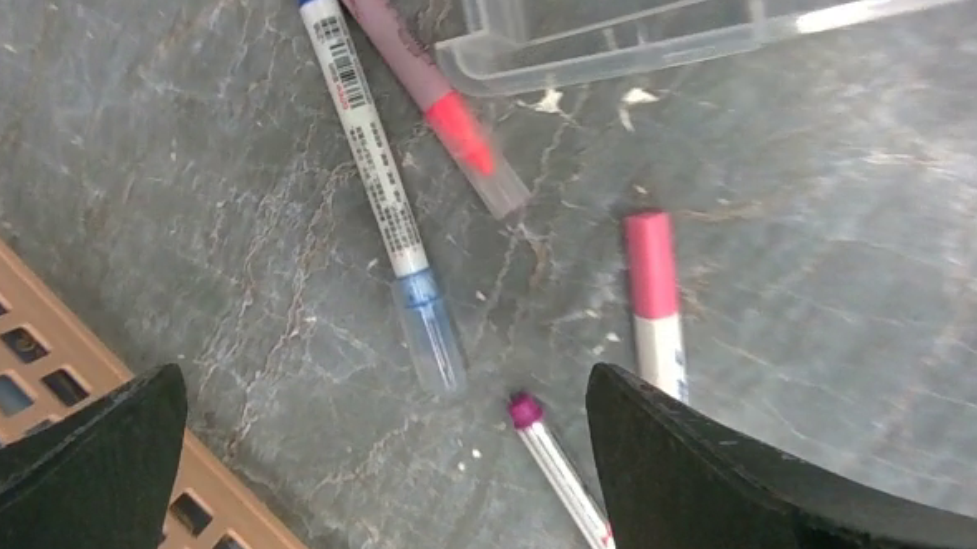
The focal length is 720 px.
is the magenta-capped marker at (526, 413) sitting to the right of the fingers? (yes/no)

yes

Would a rightward motion of the gripper carry it toward the pink marker at (463, 138)? (yes/no)

yes

The pink marker at (463, 138) doesn't move. Which direction in the frame, up or down, does the magenta-capped marker at (526, 413) have to travel to reach it?

up

